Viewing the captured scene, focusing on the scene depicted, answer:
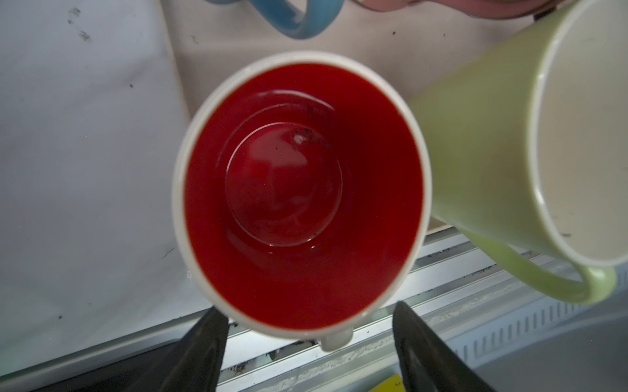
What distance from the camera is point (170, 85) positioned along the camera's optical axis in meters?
0.128

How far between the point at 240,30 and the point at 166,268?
0.469 ft

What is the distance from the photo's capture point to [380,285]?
7.8 cm

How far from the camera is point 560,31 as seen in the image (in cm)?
6.0

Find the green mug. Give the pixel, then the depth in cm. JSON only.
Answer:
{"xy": [476, 153], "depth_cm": 7.7}

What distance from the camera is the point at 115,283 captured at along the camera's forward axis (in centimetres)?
13.0

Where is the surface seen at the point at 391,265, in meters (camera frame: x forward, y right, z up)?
(0.082, 0.030, -0.026)

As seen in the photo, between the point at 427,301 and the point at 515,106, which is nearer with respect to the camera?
the point at 515,106

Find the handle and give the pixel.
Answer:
[334, 340]

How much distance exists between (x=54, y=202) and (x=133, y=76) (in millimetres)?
77

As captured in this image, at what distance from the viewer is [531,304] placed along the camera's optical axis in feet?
0.719

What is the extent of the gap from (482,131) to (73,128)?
0.192 metres

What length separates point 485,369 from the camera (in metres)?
0.209

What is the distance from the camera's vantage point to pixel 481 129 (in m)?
0.074

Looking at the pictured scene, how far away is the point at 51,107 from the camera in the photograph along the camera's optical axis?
116mm

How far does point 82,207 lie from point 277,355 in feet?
0.492

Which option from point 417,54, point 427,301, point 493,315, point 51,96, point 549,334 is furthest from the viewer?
point 549,334

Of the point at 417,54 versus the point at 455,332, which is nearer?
the point at 417,54

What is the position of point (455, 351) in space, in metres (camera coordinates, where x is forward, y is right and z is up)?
(0.197, 0.130, -0.135)
